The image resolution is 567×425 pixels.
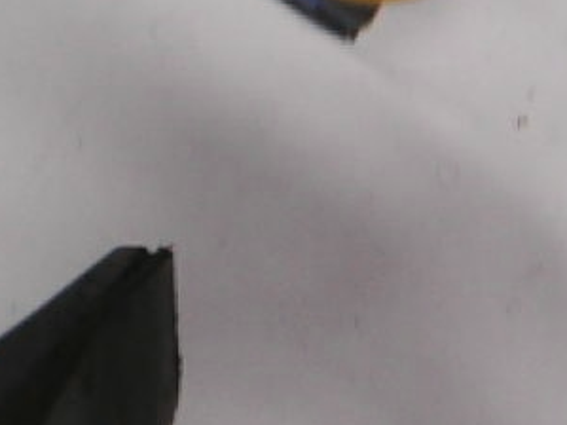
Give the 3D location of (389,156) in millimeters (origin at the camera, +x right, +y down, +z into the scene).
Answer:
(23, -12, 206)

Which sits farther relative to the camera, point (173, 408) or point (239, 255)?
point (239, 255)

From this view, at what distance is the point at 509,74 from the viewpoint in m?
0.205

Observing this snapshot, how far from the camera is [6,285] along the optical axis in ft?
0.680

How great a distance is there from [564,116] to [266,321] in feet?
0.266

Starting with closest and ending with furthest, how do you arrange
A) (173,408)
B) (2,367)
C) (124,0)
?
(2,367), (173,408), (124,0)

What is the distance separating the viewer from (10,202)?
205 mm

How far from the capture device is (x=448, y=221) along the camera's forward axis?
209 millimetres

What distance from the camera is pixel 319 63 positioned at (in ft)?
0.667

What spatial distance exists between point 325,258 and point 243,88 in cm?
4.2

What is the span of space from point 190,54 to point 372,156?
0.046 m

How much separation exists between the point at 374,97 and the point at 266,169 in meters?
0.029

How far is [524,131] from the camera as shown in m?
0.207

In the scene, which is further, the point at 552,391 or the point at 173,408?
the point at 552,391

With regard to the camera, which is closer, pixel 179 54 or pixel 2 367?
pixel 2 367

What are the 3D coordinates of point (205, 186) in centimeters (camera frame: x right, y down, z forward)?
(-1.7, -0.6, 20.6)

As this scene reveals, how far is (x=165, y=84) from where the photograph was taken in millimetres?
203

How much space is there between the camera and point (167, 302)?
0.117 meters

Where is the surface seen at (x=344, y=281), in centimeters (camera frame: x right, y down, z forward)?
(1.4, 1.5, 21.0)

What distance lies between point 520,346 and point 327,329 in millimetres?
44

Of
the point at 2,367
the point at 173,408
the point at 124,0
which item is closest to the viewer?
the point at 2,367

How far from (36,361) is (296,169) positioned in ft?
0.397

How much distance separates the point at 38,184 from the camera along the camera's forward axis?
0.205 metres
